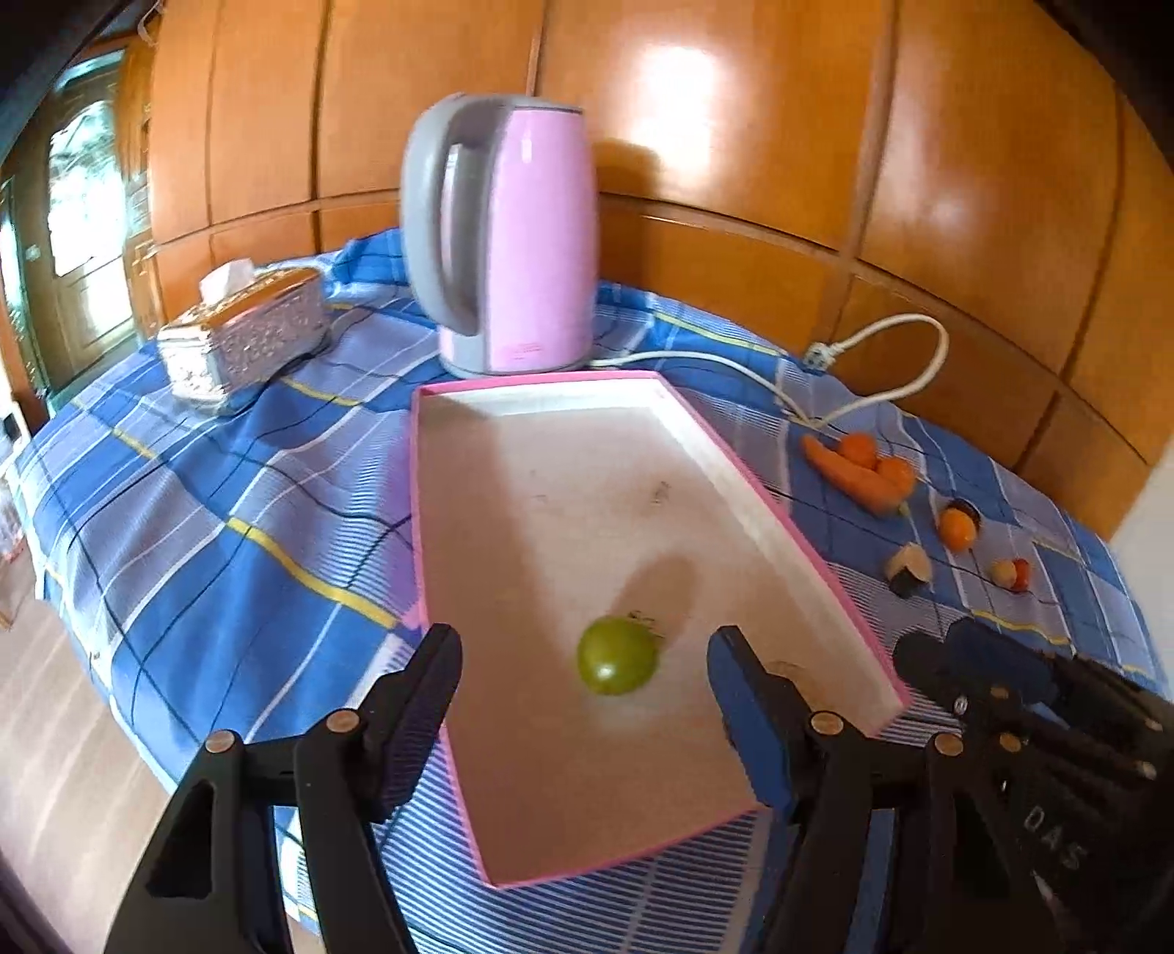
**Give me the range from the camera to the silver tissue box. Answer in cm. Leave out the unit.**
30.1

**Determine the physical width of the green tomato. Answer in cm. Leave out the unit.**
3.3

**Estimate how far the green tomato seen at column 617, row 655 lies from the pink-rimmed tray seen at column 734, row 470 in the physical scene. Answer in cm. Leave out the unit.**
15.3

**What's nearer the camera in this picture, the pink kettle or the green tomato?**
green tomato

